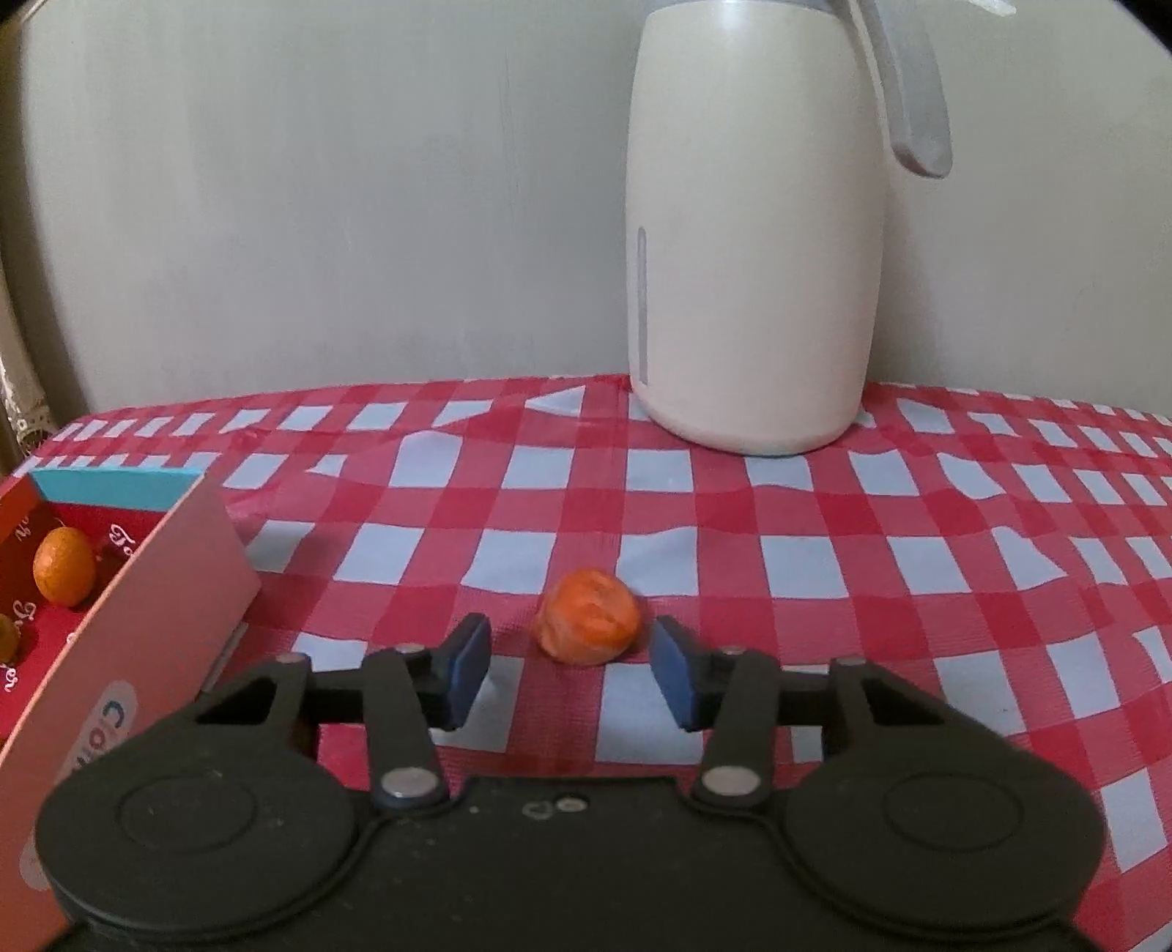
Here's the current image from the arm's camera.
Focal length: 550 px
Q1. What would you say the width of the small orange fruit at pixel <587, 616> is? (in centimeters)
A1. 3.2 centimeters.

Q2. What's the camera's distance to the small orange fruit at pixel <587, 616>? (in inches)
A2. 6.1 inches.

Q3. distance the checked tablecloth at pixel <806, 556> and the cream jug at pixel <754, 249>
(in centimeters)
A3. 12.2 centimeters.

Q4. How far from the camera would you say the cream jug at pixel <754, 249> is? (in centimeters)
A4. 19.4 centimeters.

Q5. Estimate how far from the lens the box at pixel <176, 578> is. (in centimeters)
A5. 14.3 centimeters.

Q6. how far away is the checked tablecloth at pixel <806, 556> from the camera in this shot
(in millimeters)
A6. 192 millimeters.

